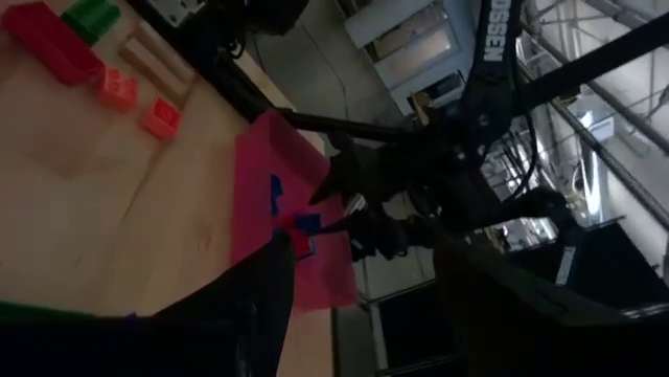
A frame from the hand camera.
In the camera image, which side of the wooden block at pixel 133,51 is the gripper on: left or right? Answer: Right.
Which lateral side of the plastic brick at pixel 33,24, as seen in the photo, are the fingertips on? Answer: Right.
